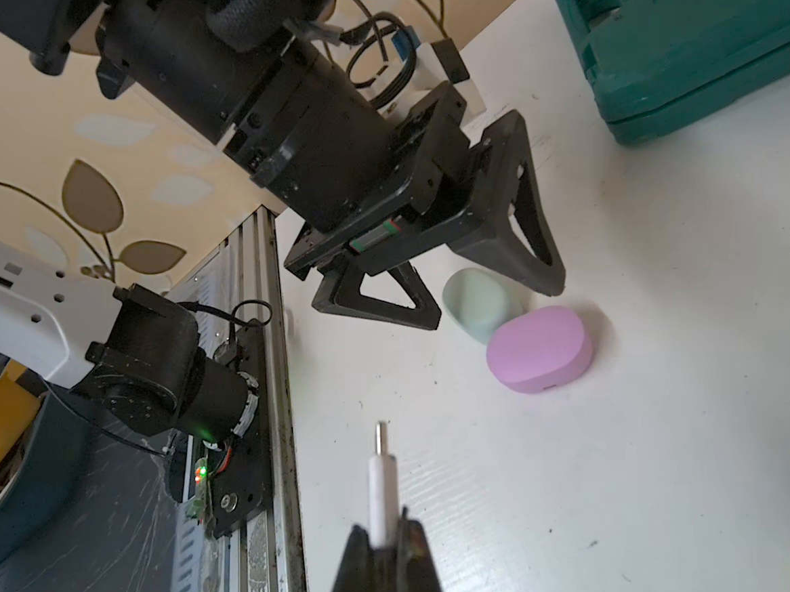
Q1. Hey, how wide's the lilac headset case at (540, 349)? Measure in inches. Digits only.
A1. 2.3

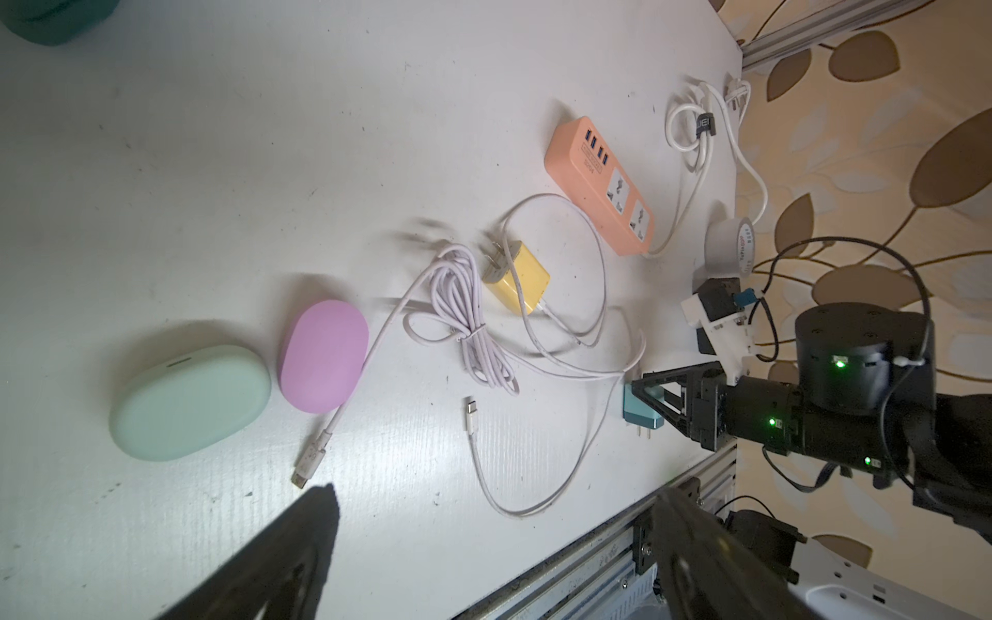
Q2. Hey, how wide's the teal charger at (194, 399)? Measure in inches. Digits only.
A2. 1.5

